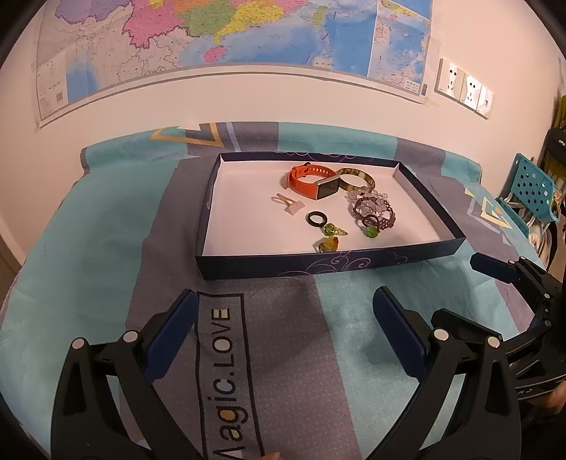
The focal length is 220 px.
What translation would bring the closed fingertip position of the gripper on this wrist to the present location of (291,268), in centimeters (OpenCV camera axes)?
(0.6, -0.2, 4.6)

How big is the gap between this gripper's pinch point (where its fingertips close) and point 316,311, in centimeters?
5.4

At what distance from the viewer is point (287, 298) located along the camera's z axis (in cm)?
17.3

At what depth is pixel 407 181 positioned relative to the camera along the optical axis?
0.31 metres

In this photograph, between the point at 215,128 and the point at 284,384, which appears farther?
the point at 215,128

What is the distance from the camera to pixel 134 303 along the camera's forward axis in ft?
0.48

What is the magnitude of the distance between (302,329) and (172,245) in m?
0.15

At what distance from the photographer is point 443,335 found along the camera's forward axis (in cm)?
6.1

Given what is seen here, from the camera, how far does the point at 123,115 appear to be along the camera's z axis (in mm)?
295

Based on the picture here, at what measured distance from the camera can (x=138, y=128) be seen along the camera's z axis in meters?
0.32

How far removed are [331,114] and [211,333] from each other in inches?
15.62

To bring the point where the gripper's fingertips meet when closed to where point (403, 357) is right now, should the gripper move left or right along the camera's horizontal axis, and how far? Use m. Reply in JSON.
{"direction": "right", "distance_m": 0.050}

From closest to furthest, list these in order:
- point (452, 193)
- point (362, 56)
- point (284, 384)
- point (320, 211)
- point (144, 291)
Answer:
1. point (284, 384)
2. point (144, 291)
3. point (320, 211)
4. point (362, 56)
5. point (452, 193)

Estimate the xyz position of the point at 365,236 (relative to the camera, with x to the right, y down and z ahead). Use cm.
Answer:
(8.9, 0.9, 22.9)

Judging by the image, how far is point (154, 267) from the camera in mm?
177

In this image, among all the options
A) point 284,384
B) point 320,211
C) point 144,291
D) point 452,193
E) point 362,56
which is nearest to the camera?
point 284,384

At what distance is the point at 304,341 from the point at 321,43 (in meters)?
0.42

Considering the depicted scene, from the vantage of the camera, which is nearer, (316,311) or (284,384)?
(284,384)

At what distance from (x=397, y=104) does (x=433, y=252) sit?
1.078 ft

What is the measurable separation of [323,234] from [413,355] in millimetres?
169

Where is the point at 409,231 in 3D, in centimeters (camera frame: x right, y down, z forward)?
(15.7, 0.4, 24.3)

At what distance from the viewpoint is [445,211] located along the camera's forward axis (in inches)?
9.29

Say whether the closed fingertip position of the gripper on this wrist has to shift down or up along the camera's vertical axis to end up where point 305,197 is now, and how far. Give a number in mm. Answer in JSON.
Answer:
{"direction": "up", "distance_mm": 74}

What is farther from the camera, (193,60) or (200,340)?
(193,60)

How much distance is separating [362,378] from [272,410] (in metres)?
0.07

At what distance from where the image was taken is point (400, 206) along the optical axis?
0.925ft

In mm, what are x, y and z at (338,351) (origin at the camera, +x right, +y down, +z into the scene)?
(40, 92, 141)
